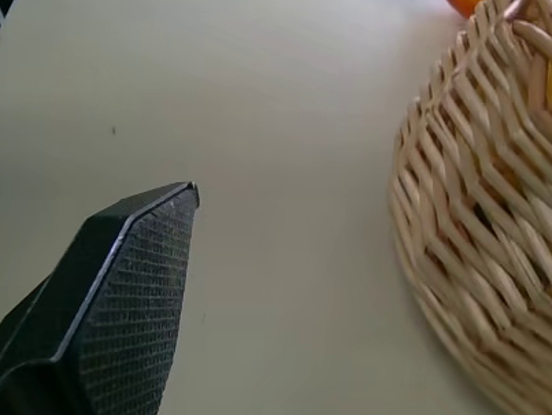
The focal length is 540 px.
<question>Could you figure out which of the surface at (x=465, y=285) and the surface at (x=125, y=233) is farther away? Answer in a sentence.</question>
<answer>That's the surface at (x=465, y=285).</answer>
<question>Distance of the surface at (x=529, y=266) from the lens (mm)? Tell me briefly.</question>
<answer>142 mm, roughly.</answer>
<question>Identify whichever of the surface at (x=425, y=156) and the surface at (x=148, y=148) lies farther from the camera. Answer in a sentence.</question>
<answer>It's the surface at (x=148, y=148).</answer>
<question>Based on this photo, what's the distance between the surface at (x=148, y=148) and the surface at (x=125, y=233) (mm)? Answer in a sentence.</question>
<answer>They're about 166 mm apart.</answer>
<question>Please tell me the depth of the surface at (x=163, y=112) as seen from the camera. In mm, please. Tell me briefly.</question>
<answer>Estimated at 248 mm.</answer>
<question>Give me the depth of the surface at (x=444, y=280). In mm, please. Answer in a sentence.</question>
<answer>The surface at (x=444, y=280) sits about 175 mm away.</answer>
<question>I'd like to know the distance between the surface at (x=163, y=112) and the surface at (x=465, y=285). In mm, please. Tell me briefly.</question>
<answer>roughly 153 mm</answer>
<question>How far is the surface at (x=444, y=280) to the surface at (x=529, y=266) (mm)? Tell me briefly.</question>
<answer>Looks like 37 mm.</answer>
